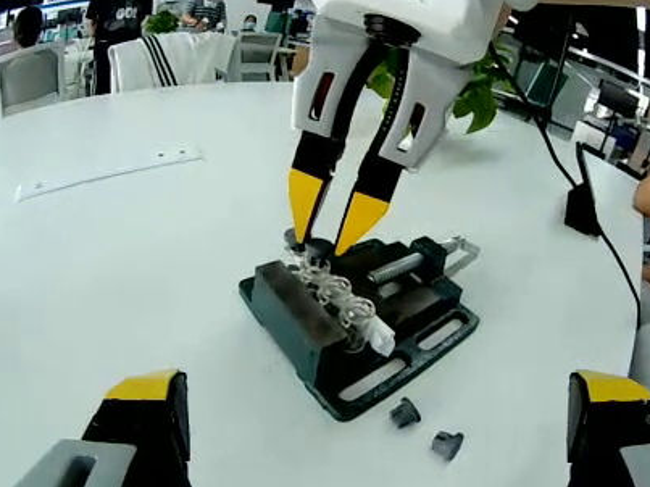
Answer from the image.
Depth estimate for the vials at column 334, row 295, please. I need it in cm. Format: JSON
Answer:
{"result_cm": 20.7}
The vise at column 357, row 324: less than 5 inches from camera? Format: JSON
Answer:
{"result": false}
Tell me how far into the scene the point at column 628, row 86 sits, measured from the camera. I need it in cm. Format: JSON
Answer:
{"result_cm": 348.5}
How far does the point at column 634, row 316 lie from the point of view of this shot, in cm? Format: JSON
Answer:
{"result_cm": 28.2}
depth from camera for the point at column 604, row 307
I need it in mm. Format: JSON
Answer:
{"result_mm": 296}
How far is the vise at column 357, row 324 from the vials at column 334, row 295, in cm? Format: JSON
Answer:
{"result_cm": 2.4}
